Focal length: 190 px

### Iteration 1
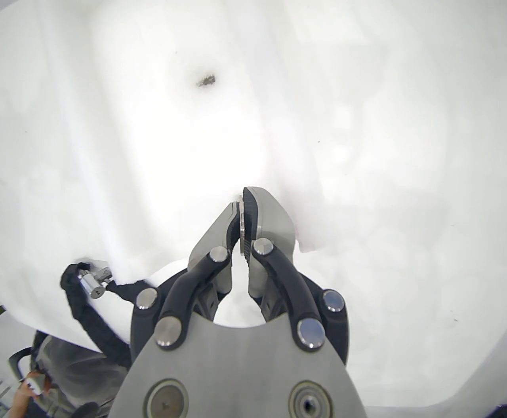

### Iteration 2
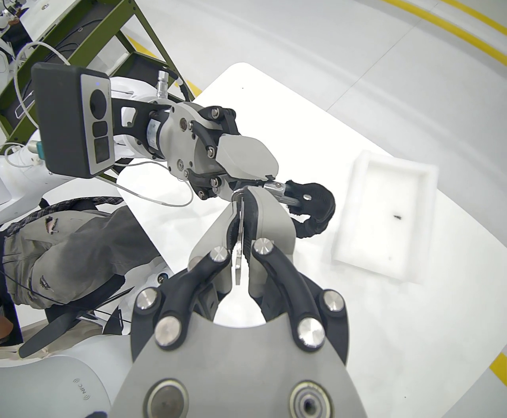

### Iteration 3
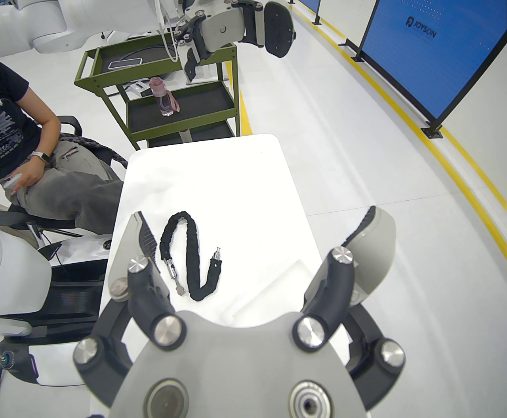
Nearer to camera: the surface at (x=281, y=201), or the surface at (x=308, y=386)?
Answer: the surface at (x=308, y=386)
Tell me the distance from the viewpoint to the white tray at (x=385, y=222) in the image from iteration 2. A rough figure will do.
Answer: approximately 16 inches
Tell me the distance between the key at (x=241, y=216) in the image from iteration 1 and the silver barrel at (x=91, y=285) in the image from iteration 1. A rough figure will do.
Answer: approximately 10 inches
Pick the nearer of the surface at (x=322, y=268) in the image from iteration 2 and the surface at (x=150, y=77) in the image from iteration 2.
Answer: the surface at (x=322, y=268) in the image from iteration 2
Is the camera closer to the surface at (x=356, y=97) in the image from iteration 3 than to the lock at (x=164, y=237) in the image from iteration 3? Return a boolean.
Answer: false
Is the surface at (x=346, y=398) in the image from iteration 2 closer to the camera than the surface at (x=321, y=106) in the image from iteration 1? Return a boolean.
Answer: true
